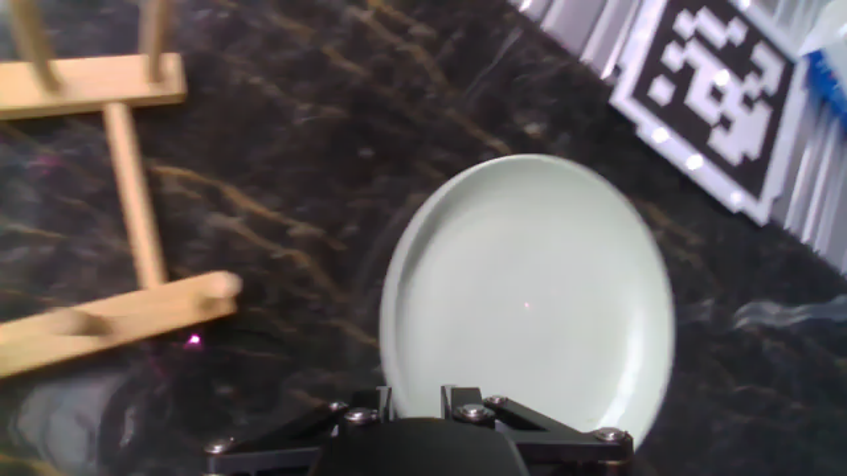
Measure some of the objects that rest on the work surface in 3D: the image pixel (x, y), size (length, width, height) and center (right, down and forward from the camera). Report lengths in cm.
1. white plate: [532, 280], [18.3, 15.3, 3.4], [6.6, 3.2, 35.9] cm

